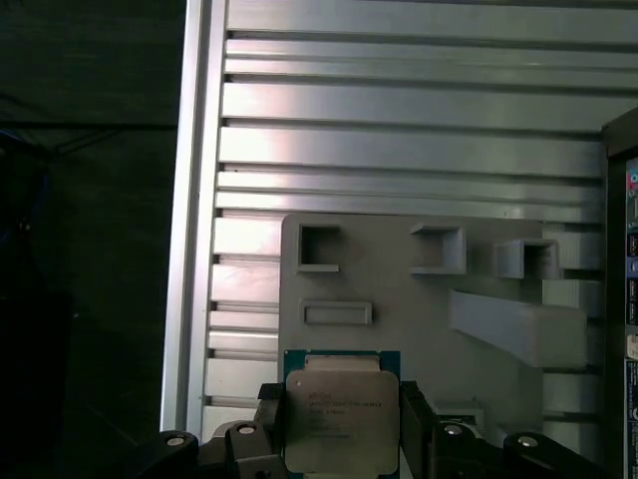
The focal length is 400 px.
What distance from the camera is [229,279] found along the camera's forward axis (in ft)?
1.10

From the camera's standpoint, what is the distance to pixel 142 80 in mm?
1232

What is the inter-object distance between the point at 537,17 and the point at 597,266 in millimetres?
223

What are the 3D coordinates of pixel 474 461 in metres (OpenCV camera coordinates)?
(0.038, 0.053, 0.095)

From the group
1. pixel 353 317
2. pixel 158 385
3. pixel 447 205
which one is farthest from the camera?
pixel 158 385

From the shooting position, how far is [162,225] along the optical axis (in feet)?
3.90

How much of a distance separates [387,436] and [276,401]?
45mm

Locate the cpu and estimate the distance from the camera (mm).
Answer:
(342, 418), 147 mm

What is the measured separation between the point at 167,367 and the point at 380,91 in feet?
0.98

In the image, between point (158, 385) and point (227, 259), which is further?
point (158, 385)

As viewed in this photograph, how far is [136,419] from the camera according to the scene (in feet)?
3.77

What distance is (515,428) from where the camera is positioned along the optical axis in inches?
12.52

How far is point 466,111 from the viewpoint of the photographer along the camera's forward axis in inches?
13.40

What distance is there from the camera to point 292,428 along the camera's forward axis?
0.480 ft

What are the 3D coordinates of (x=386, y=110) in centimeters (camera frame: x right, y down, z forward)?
(6.0, -11.5, 34.2)

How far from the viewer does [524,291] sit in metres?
0.33

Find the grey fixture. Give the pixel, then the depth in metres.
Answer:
(400, 299), 0.325 metres

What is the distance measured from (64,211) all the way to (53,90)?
0.39m

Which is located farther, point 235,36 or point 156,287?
point 156,287
